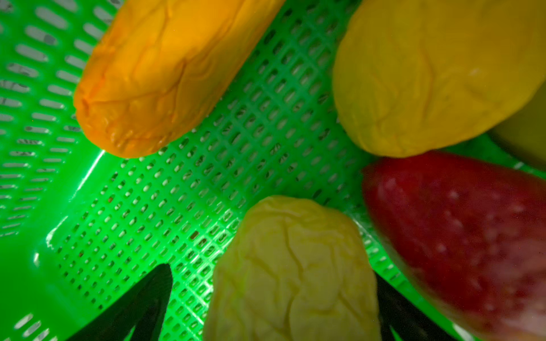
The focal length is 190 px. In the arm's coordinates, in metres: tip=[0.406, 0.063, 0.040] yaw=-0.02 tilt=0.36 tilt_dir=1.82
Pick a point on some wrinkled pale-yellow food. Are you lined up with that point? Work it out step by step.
Wrinkled pale-yellow food: at (294, 278)
Spot straight below the gripper: (264, 250)
Offset right in the picture ≈ 0.015 m
Offset up in the picture ≈ 0.017 m (measured parallel to the ground, though from here the point appears below the landing spot)
Picture right, in the arm's axes = (cos(yaw), sin(yaw)) = (cos(-0.02), sin(-0.02)) = (1.000, -0.020)
Picture up, in the arm's axes = (-sin(yaw), cos(yaw)) = (0.020, 1.000)
Move = offset right × picture right + offset up × picture up = 0.015 × (1.000, -0.020) + 0.017 × (0.020, 1.000) = (0.015, 0.017) m
Target = tip + move = (0.406, 0.063) + (0.015, 0.017) = (0.421, 0.080) m
Distance to move = √(0.015² + 0.017²) = 0.023 m
Lined up (within 0.02 m)? 0.023 ≥ 0.02, so no
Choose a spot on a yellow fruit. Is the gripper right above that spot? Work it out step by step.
Yellow fruit: at (173, 50)
Spot straight below the gripper: (264, 250)
Offset right in the picture ≈ -0.028 m
Offset up in the picture ≈ 0.091 m
Picture right, in the arm's axes = (cos(yaw), sin(yaw)) = (cos(-0.02), sin(-0.02)) = (1.000, -0.020)
Picture up, in the arm's axes = (-sin(yaw), cos(yaw)) = (0.020, 1.000)
Move = offset right × picture right + offset up × picture up = -0.028 × (1.000, -0.020) + 0.091 × (0.020, 1.000) = (-0.026, 0.092) m
Target = tip + move = (0.406, 0.063) + (-0.026, 0.092) = (0.380, 0.155) m
Distance to move = √((-0.026)² + 0.092²) = 0.096 m
Lined up (within 0.02 m)? 0.096 ≥ 0.02, so no
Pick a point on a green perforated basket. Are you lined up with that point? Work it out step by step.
Green perforated basket: at (99, 216)
Spot straight below the gripper: (264, 250)
Offset right in the picture ≈ -0.107 m
Offset up in the picture ≈ 0.016 m
Picture right, in the arm's axes = (cos(yaw), sin(yaw)) = (cos(-0.02), sin(-0.02)) = (1.000, -0.020)
Picture up, in the arm's axes = (-sin(yaw), cos(yaw)) = (0.020, 1.000)
Move = offset right × picture right + offset up × picture up = -0.107 × (1.000, -0.020) + 0.016 × (0.020, 1.000) = (-0.107, 0.018) m
Target = tip + move = (0.406, 0.063) + (-0.107, 0.018) = (0.299, 0.081) m
Distance to move = √((-0.107)² + 0.018²) = 0.109 m
Lined up (within 0.02 m)? 0.109 ≥ 0.02, so no
